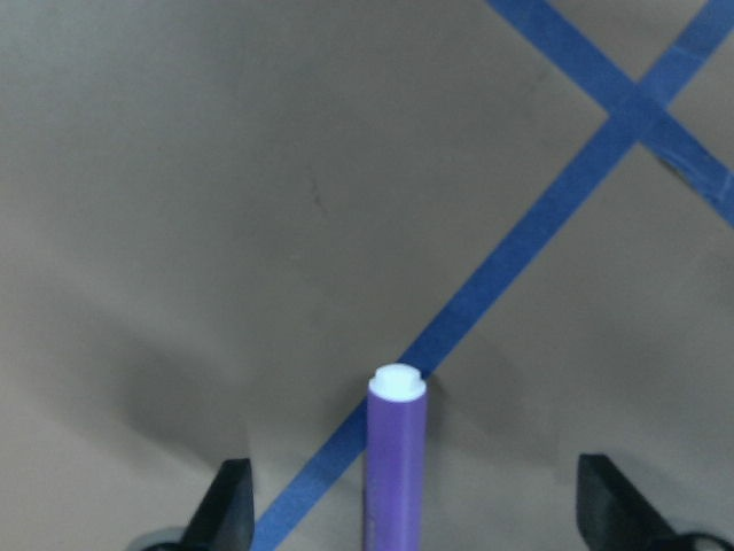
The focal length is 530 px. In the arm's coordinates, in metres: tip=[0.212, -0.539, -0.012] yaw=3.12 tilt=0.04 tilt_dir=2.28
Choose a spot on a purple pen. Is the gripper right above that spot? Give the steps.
Purple pen: at (398, 460)
Spot straight below the gripper: (411, 468)
Offset right in the image ≈ -0.004 m
Offset up in the image ≈ 0.011 m
Image right, in the arm's axes = (cos(yaw), sin(yaw)) = (cos(3.12), sin(3.12)) = (-1.000, 0.022)
Image up, in the arm's axes = (-sin(yaw), cos(yaw)) = (-0.022, -1.000)
Move = offset right * image right + offset up * image up = -0.004 * (-1.000, 0.022) + 0.011 * (-0.022, -1.000) = (0.004, -0.011) m
Target = tip + move = (0.212, -0.539) + (0.004, -0.011) = (0.216, -0.550) m
Length of the move = sqrt(0.004^2 + (-0.011)^2) = 0.012 m
Lined up (within 0.02 m)? 0.012 < 0.02, so yes
